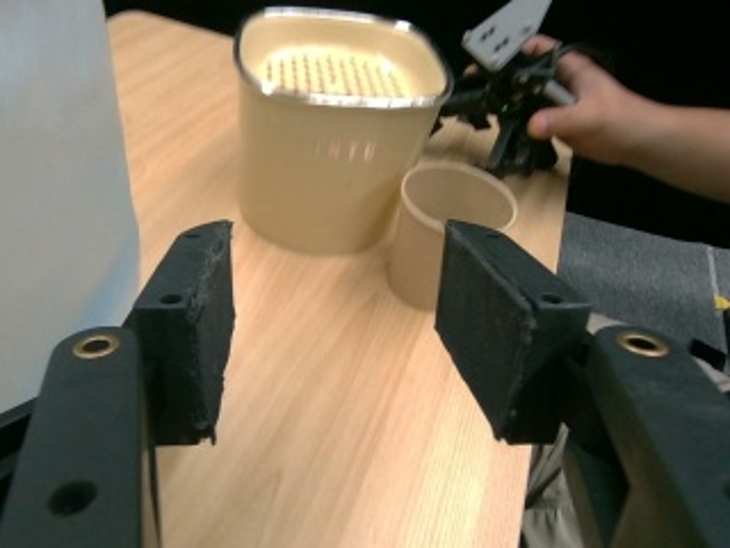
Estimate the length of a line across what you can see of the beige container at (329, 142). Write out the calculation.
True span ≈ 12.3 cm
Edges: (242, 130), (430, 130)
Apparent span = 430 - 242 = 188 px
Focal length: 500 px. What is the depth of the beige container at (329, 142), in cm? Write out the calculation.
Depth = focal length * true span / apparent span = 500 * 12.3 / 188 = 32.7 cm
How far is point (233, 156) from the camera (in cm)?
46.4
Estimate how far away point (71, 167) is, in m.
0.140
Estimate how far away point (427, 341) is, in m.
0.338
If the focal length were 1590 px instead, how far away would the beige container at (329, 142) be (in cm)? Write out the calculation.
Depth = focal length * true span / apparent span = 1590 * 12.3 / 188 = 104.0 cm
